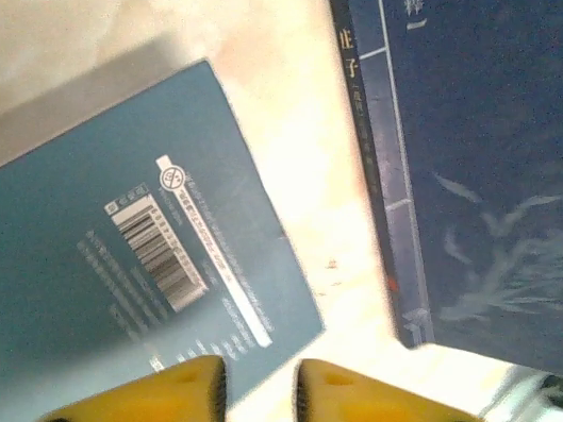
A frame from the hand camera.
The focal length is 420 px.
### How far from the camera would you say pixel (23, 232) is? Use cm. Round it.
About 8 centimetres.

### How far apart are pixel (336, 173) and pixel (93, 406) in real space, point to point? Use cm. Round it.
About 10 centimetres, straight-line.

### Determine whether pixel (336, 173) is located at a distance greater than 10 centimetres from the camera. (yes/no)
yes

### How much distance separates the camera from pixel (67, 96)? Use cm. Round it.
The camera is 9 centimetres from pixel (67, 96).

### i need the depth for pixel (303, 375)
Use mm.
The depth is 85 millimetres.

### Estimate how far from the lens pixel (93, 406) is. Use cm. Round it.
Depth: 7 centimetres.

